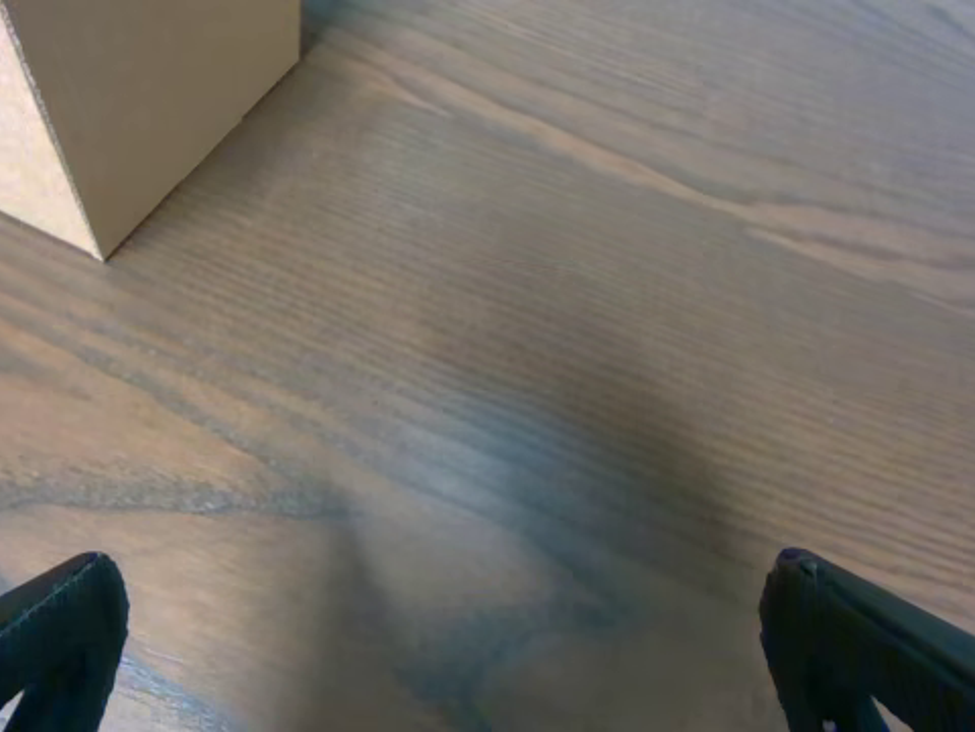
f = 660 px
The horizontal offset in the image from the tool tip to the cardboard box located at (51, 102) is 10 cm left.
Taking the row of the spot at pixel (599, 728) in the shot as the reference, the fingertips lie above it.
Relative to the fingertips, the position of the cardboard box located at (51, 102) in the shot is higher.
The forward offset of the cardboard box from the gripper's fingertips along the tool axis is 11 cm.
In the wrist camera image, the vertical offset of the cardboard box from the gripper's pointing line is 6 cm up.
